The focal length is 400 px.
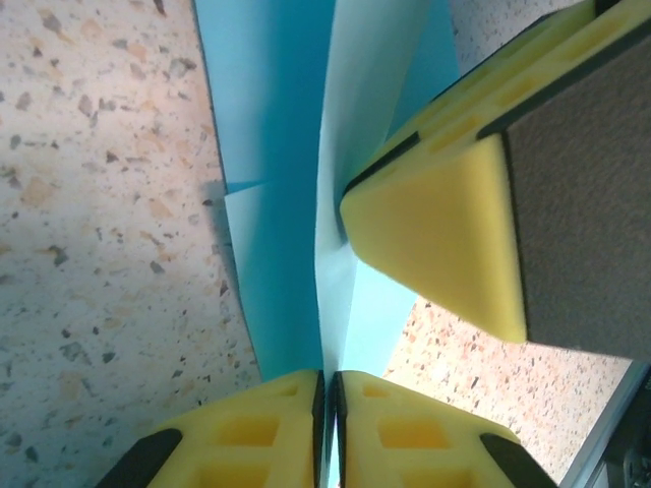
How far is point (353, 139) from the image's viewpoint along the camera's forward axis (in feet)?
0.315

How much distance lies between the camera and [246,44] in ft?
0.299

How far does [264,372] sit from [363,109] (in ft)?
0.230

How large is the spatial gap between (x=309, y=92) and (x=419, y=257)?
0.056 m

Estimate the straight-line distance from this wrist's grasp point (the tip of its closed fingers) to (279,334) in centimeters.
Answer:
1.8

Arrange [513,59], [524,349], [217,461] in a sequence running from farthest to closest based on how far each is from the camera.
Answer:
[524,349], [513,59], [217,461]

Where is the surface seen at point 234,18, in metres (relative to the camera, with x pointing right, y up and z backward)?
(-0.021, 0.051, -0.089)

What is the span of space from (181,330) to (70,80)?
5.2cm

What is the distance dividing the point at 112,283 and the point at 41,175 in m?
0.023

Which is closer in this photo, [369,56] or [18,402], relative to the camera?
[18,402]

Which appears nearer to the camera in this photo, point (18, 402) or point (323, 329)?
point (18, 402)

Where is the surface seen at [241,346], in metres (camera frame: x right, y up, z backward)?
(-0.020, -0.024, -0.093)

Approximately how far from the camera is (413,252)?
2.83 inches

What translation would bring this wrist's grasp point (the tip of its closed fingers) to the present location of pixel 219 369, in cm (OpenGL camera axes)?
(-2.5, 0.6, 0.3)

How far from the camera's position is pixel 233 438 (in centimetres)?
6.9

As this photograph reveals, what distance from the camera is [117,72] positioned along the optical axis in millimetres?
75

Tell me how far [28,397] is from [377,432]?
0.061 meters

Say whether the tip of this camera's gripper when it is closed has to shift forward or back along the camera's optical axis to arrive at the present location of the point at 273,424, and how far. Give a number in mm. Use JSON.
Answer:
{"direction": "back", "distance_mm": 25}

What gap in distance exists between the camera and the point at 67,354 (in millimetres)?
72

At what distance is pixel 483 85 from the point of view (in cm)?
8.3

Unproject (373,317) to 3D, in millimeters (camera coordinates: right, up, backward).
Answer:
(14, -22, -117)

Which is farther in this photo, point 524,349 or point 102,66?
point 524,349

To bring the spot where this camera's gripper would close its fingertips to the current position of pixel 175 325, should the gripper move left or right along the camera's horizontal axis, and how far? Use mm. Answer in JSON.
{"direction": "left", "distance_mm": 33}

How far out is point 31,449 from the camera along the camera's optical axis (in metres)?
0.069

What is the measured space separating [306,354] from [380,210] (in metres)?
0.049

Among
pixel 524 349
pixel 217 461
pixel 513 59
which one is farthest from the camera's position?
pixel 524 349

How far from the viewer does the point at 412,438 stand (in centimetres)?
7.0
